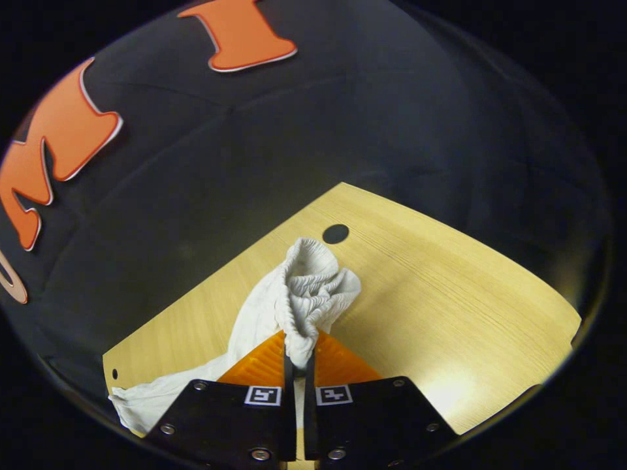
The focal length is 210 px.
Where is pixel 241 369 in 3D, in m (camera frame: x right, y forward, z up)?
(-0.034, 0.080, -0.076)

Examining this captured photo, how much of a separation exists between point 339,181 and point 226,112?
367mm

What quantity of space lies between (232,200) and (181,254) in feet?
0.674

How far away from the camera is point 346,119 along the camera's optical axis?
1.505 feet

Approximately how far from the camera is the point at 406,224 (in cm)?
33.4

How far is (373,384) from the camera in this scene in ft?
0.203

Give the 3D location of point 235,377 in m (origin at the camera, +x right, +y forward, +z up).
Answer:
(-0.035, 0.071, -0.076)

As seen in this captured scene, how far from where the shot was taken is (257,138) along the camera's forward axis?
0.382 meters

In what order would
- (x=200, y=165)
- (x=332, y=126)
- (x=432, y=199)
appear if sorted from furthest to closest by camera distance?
1. (x=432, y=199)
2. (x=332, y=126)
3. (x=200, y=165)

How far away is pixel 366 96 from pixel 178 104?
1.486ft

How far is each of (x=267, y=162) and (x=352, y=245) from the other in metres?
0.276

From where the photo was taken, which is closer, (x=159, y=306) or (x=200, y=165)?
(x=200, y=165)

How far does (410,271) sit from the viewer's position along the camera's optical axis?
0.882 feet

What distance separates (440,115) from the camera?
19.19 inches

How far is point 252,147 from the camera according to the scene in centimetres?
39.1

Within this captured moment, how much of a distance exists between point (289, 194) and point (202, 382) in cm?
49.9

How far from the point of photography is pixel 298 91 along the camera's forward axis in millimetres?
349

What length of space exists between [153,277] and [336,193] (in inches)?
21.42

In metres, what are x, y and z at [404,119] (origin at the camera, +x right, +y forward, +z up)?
(0.292, 0.512, 0.404)

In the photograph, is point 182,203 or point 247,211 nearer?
point 182,203

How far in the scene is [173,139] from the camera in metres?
0.285

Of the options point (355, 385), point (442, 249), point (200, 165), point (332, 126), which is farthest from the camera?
point (332, 126)

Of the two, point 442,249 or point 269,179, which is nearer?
point 442,249
